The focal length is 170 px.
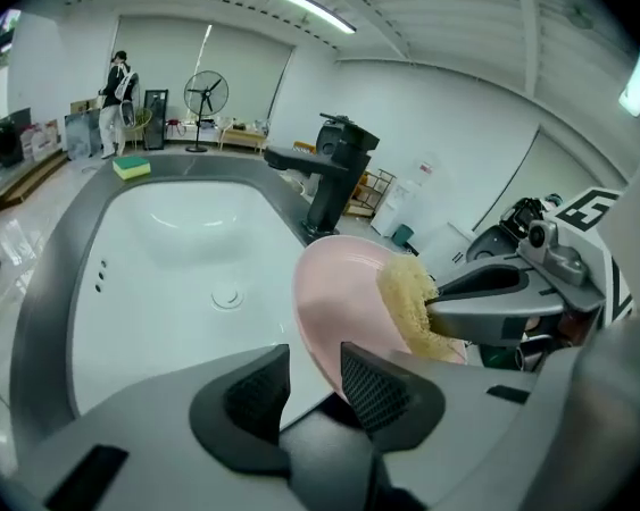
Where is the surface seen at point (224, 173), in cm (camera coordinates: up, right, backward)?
(19.7, -22.3, -34.9)

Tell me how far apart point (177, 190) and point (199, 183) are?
48 mm

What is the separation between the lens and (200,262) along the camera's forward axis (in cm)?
29.1

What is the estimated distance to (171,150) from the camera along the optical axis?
2009 mm

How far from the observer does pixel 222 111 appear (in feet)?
8.203

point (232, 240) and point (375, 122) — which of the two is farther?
point (375, 122)

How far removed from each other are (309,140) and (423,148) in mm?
2804

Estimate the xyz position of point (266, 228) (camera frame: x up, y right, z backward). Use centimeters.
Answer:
(5.6, -10.9, -33.9)

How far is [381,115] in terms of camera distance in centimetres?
237.1

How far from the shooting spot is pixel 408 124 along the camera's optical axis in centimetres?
210.0

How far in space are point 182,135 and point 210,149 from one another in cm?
66.0

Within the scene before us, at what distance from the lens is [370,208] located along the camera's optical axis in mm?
2692

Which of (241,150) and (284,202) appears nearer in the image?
(284,202)

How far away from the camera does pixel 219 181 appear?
0.331 m

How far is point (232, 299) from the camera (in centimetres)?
28.3

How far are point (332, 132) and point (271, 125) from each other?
243.1 centimetres

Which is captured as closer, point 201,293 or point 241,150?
point 201,293

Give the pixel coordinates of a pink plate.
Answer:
(332, 298)

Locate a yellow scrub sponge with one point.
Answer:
(409, 303)
